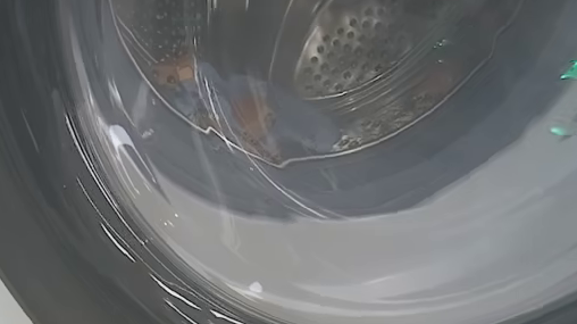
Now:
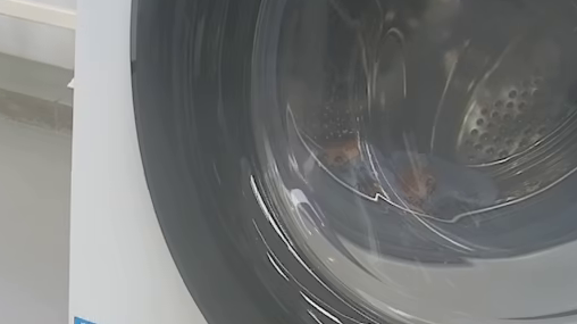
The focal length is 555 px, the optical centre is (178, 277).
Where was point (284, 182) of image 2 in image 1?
[103, 117]
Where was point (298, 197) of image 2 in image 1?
[119, 137]
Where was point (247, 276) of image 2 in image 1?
[58, 226]
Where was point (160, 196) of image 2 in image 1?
out of view
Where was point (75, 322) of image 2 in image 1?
out of view
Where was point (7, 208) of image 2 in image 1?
out of view
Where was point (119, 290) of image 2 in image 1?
out of view
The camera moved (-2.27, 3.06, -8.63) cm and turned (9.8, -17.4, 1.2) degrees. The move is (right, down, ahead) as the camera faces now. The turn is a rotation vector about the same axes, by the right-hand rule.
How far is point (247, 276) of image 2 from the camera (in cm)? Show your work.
Same point in image 1: (58, 226)
Lens distortion: small
Without the rotation = (58, 226) rotated by (-9.8, 17.4, -1.2) degrees = (229, 323)
Shift in y = 323 - 276 = 47 px
Pixels from centre = 323 - 277 = 46 px
Depth = (focal length * move down - pixels from centre * move ahead) / shift = (555 * 3.06 - 46 * (-8.63)) / 47 = (1698.3 - (-396.98)) / 47 = 2095.28 / 47 = 44.6 cm
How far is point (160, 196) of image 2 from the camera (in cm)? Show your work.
Same point in image 1: out of view, so can't triangulate
Estimated depth ~ 44.6 cm
